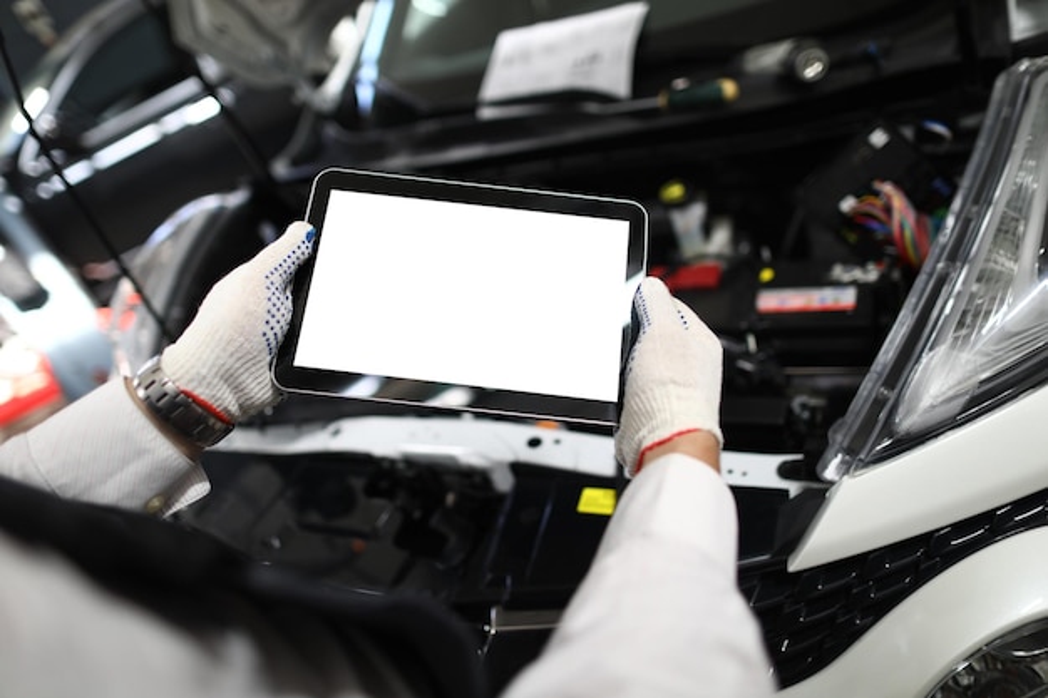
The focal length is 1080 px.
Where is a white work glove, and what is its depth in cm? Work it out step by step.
Location: (667, 377)
Endpoints: (631, 476), (677, 300)
Apparent size = √((677 − 631)² + (476 − 300)²) = 182 px
Physical size ≈ 13.0 cm
Depth = focal length × physical size ÷ apparent size = 1080 × 13.0 ÷ 182 = 77.1 cm
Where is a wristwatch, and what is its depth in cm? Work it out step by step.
Location: (178, 407)
Endpoints: (138, 372), (220, 441)
Apparent size = √((220 − 138)² + (441 − 372)²) = 107 px
Physical size ≈ 8.1 cm
Depth = focal length × physical size ÷ apparent size = 1080 × 8.1 ÷ 107 = 81.8 cm
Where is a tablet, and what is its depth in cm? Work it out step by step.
Location: (464, 297)
Endpoints: (293, 290), (631, 303)
Apparent size = √((631 − 293)² + (303 − 290)²) = 338 px
Physical size ≈ 25.8 cm
Depth = focal length × physical size ÷ apparent size = 1080 × 25.8 ÷ 338 = 82.4 cm
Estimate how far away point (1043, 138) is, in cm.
93.6
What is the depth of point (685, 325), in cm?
79.4
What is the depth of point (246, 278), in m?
0.827
